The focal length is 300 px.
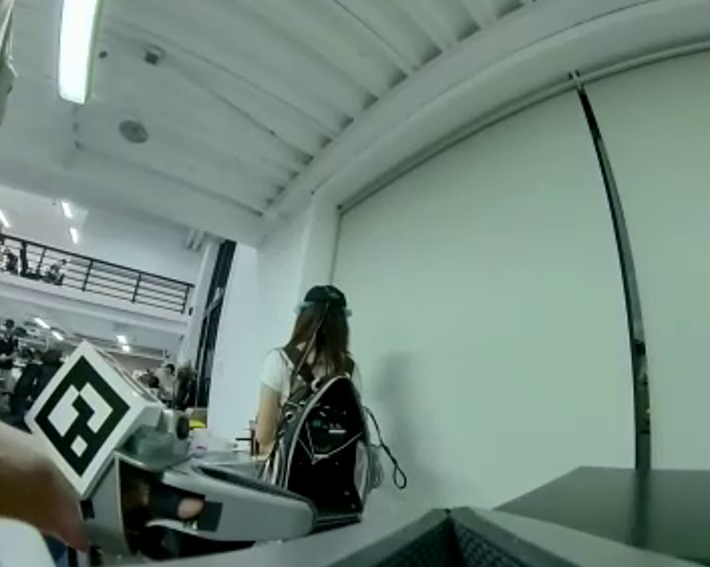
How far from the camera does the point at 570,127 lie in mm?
1044

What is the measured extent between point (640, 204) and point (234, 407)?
3055mm

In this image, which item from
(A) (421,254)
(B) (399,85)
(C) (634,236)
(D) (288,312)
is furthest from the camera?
(D) (288,312)

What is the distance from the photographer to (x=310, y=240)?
2.208m

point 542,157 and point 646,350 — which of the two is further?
point 542,157

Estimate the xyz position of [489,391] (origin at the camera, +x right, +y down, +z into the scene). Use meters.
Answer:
(0.463, 0.370, 0.940)

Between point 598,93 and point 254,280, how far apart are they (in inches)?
113.40

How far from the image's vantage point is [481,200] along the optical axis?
4.256 feet

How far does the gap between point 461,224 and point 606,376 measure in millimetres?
909

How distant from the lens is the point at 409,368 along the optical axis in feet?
4.269

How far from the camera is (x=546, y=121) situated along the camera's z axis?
115.8 cm

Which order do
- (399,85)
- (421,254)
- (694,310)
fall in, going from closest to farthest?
(694,310) → (421,254) → (399,85)

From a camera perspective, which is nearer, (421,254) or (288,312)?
(421,254)

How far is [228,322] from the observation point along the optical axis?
3.433 metres

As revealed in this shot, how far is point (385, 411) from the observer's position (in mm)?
1336

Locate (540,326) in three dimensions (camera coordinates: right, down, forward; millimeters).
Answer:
(604, 123, 872)

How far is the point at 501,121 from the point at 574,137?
0.441 meters

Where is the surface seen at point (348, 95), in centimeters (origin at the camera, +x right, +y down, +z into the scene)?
(-9.0, -118.0, 190.2)

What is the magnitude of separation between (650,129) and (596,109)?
27.0 cm

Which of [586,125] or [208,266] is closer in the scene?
[586,125]

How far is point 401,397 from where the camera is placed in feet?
4.205

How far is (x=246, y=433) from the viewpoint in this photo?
221.0cm

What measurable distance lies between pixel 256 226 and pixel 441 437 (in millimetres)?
2771
